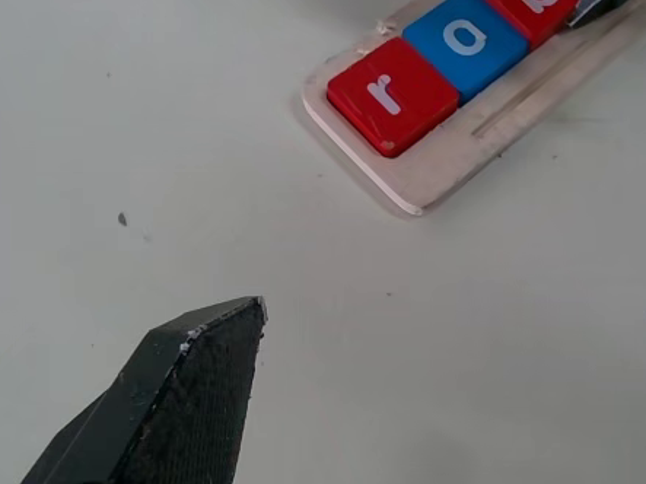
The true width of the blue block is 3.0 centimetres.
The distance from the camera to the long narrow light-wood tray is 17.2 centimetres.
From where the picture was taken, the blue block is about 17.9 centimetres away.
